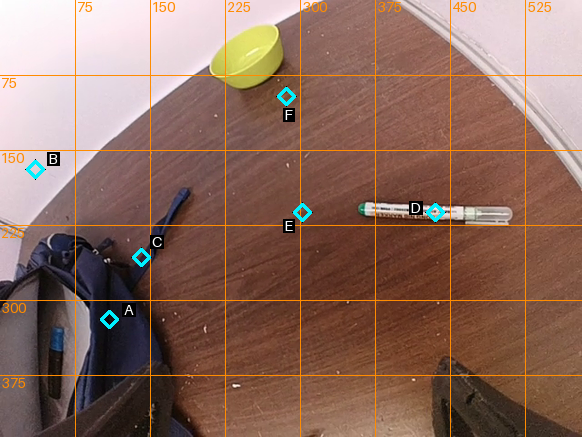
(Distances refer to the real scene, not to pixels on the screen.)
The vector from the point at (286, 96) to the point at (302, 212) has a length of 17 cm.
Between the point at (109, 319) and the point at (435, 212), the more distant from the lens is the point at (109, 319).
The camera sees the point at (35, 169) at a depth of 58 cm.
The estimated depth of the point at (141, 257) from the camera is 38 cm.
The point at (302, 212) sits 30 cm from the camera.
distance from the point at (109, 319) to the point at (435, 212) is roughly 34 cm
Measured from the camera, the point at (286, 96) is 38 cm away.
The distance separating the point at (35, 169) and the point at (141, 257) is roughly 52 cm.
